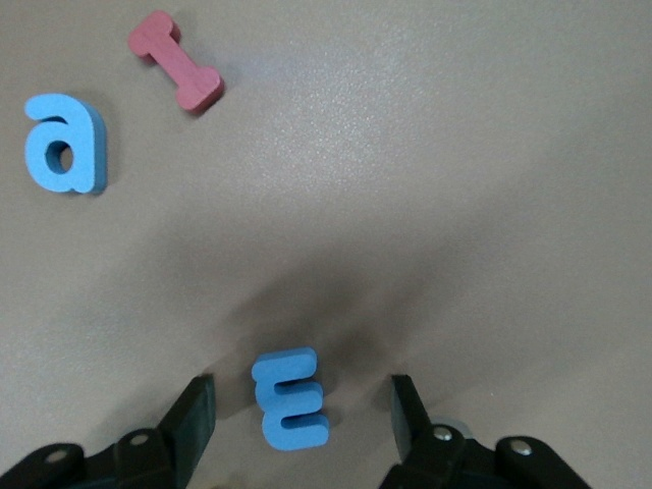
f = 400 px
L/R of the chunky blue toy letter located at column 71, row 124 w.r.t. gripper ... left
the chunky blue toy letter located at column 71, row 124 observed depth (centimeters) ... 13
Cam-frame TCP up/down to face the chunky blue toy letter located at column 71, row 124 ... up
